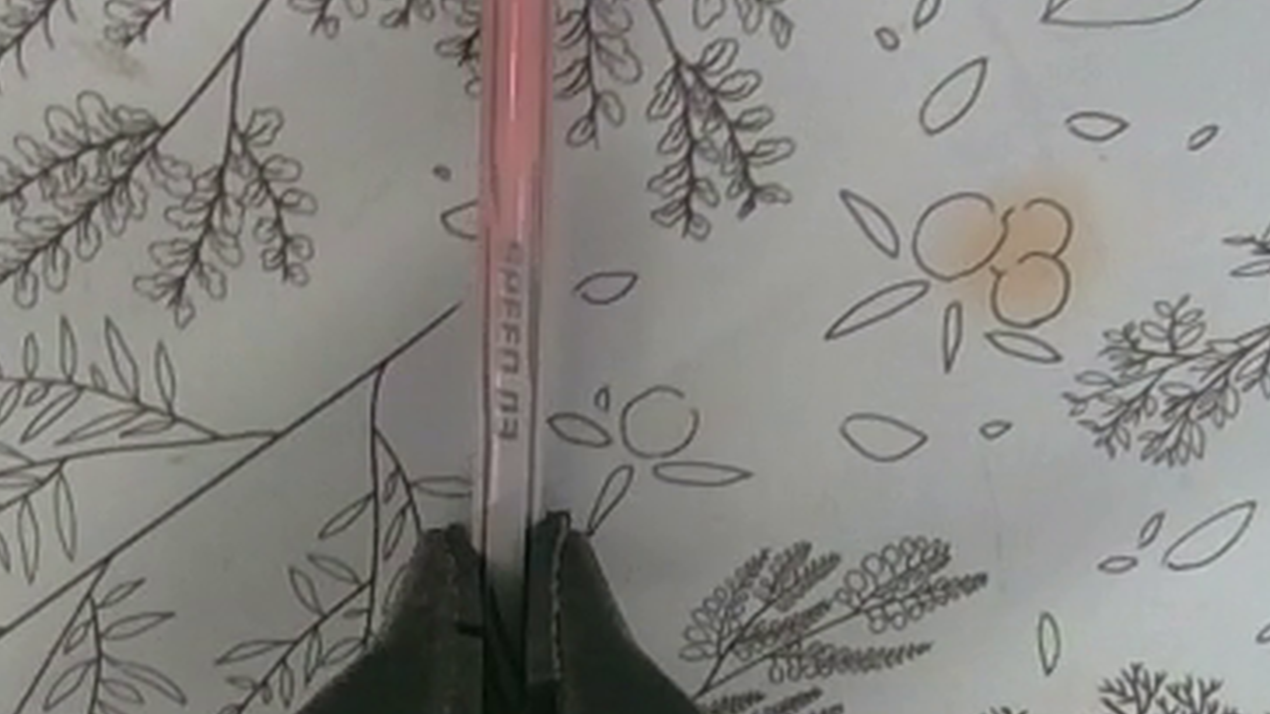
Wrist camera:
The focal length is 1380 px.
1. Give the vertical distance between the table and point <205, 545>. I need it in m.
0.000 metres
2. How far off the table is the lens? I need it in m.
0.142 metres
